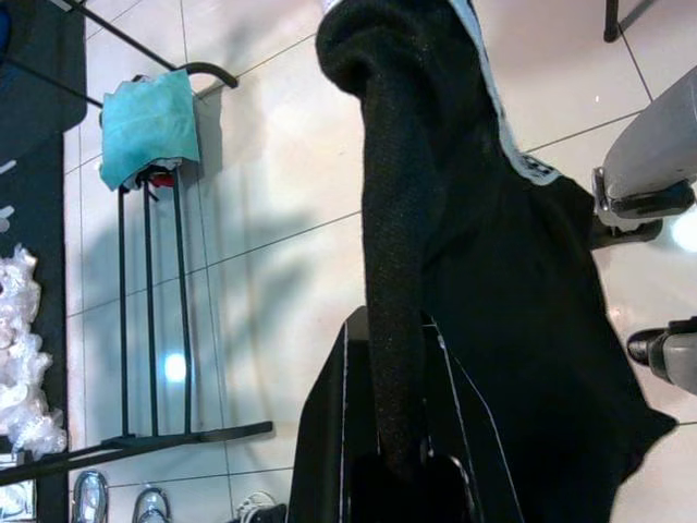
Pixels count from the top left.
The point at column 211, row 175 sits 123.5 cm from the camera.
The camera sees the point at column 628, row 64 at a depth of 85.2 cm.
Seen from the camera, the point at column 380, row 134 lies at a depth of 7.6 cm.
The direct distance between the point at column 211, row 175 and the point at column 417, row 392 works out to 126.2 cm.
Measured from the camera, the point at column 417, row 392 is 6.8 cm away.
The vector from the point at column 628, row 64 to the point at column 380, row 134 has a length of 101.0 cm.
